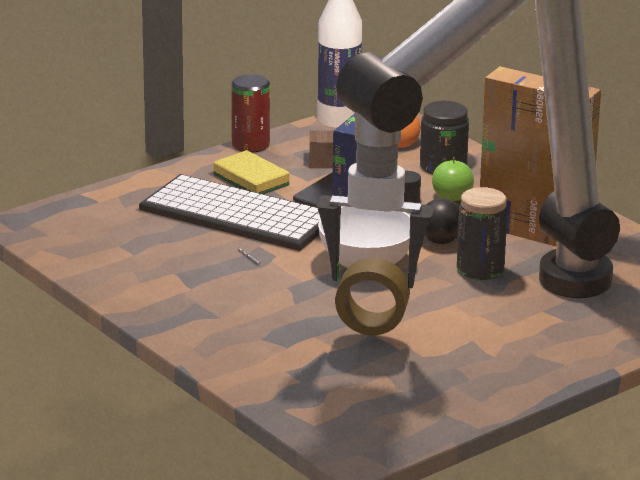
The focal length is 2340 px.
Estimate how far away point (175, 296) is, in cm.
356.7
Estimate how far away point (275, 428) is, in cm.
323.0
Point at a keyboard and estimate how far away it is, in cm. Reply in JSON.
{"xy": [235, 211], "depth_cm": 379.5}
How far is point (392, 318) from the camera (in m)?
3.408
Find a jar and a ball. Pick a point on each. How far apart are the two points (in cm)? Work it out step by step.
Jar: at (482, 233), depth ≈ 358.3 cm
Ball: at (443, 221), depth ≈ 368.9 cm
Gap across the image ≈ 5.7 cm
Depth gap = 368.9 − 358.3 = 10.6 cm
Straight-line distance = √(gap across the image² + depth gap²) = √(5.7² + 10.6²) = 12.0 cm
